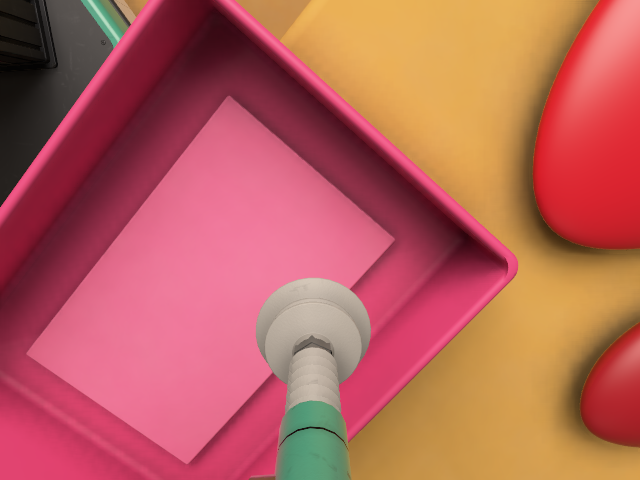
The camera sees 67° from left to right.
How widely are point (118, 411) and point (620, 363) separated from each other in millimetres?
398

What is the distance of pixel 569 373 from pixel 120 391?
0.374 m

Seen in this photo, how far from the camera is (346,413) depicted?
1.101ft

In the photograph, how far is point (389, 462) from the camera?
1.405 ft

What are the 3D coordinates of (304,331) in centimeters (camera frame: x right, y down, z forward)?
(-0.5, 3.2, 16.9)

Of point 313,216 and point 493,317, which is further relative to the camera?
point 493,317

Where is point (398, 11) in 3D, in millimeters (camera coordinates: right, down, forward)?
(55, -161, 337)

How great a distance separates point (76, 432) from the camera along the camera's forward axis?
1.320 ft

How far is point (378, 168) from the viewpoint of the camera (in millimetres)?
357

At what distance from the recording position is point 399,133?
1.174 ft

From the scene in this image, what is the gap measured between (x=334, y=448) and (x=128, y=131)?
0.995 feet

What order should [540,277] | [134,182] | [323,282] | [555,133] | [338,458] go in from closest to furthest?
[338,458], [323,282], [555,133], [134,182], [540,277]

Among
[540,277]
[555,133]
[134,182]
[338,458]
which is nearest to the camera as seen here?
[338,458]

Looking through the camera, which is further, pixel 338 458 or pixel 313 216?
pixel 313 216

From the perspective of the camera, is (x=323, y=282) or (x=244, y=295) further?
(x=244, y=295)

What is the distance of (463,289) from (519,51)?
0.177m

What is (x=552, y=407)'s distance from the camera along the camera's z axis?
41.7 centimetres

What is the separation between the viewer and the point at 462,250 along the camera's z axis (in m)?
0.361

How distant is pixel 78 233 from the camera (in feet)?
1.201

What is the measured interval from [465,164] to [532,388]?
8.03 inches

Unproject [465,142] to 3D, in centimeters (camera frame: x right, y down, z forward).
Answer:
(10.9, -7.3, 36.0)

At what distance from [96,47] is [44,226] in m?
0.616

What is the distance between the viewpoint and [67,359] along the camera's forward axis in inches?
14.95
